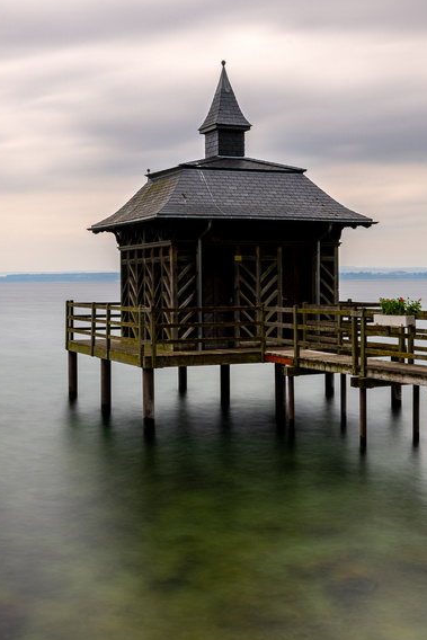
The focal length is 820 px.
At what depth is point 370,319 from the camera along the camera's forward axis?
18.5 meters

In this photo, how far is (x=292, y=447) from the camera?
22147 millimetres

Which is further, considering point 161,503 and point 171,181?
point 171,181

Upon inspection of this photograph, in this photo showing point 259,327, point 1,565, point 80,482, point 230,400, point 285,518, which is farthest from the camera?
point 230,400

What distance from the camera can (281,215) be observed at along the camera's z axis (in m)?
23.3

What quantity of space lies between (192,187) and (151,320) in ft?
15.3

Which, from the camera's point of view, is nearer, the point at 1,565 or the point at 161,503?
the point at 1,565

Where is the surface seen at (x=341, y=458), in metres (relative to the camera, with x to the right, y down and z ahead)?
(3.29, 3.55, 21.02)

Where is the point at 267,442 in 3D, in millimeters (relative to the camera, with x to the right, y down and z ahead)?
(1508, 3427, 22875)

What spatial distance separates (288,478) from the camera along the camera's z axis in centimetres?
1870

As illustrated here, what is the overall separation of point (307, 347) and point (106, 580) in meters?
11.5

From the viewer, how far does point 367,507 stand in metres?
16.3

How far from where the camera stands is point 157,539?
14.3 metres

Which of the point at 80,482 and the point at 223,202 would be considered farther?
the point at 223,202

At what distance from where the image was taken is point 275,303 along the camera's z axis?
24111 mm

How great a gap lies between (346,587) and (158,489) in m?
6.82

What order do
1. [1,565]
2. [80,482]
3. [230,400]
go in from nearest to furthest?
[1,565] < [80,482] < [230,400]

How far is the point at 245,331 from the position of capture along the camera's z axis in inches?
924

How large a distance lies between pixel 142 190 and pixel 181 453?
9534mm

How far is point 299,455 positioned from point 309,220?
22.2 feet

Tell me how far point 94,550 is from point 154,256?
39.6ft

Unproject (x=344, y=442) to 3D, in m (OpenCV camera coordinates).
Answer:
(3.68, 3.46, 23.17)

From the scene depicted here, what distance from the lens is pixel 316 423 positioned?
26234 millimetres
